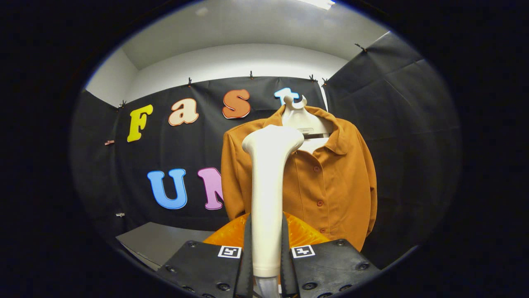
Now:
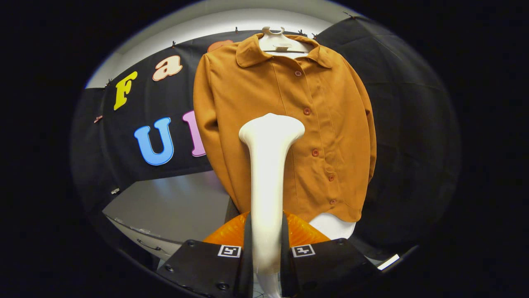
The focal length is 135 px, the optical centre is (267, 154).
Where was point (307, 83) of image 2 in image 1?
[323, 177]
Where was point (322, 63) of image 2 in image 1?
[339, 151]
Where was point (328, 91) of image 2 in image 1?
[340, 180]
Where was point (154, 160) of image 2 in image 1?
[167, 204]
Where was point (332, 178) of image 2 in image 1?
hidden
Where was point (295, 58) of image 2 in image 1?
[315, 150]
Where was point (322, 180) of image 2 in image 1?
hidden
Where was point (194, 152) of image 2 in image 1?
[207, 205]
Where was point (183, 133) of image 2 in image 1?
[197, 187]
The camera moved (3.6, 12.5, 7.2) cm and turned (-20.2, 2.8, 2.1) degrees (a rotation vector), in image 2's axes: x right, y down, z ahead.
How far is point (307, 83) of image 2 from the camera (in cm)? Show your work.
Same point in image 1: (323, 177)
Lens distortion: too large to triangulate
Depth ≈ 24.9 cm
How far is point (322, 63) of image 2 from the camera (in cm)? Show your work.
Same point in image 1: (339, 151)
Lens distortion: too large to triangulate
Depth ≈ 23.6 cm
